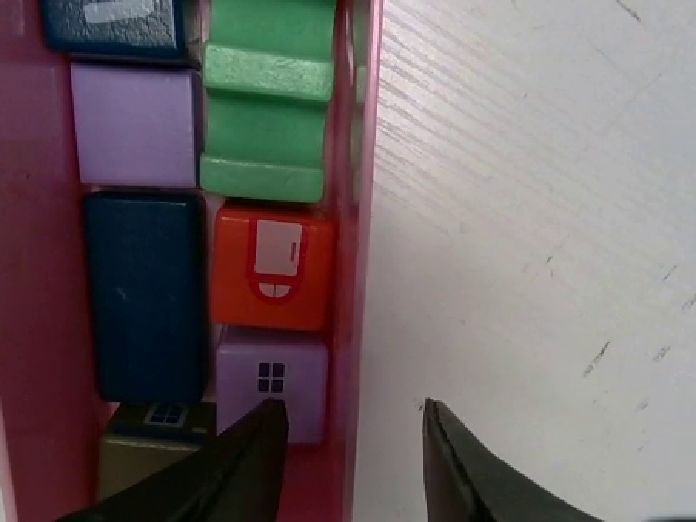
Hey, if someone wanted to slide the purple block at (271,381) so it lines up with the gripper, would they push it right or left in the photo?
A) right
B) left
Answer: A) right
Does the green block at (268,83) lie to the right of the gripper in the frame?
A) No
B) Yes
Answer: A) No
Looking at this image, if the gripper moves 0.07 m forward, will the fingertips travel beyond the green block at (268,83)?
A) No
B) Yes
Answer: B) Yes
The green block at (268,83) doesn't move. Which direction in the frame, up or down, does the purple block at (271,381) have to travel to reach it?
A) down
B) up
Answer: B) up
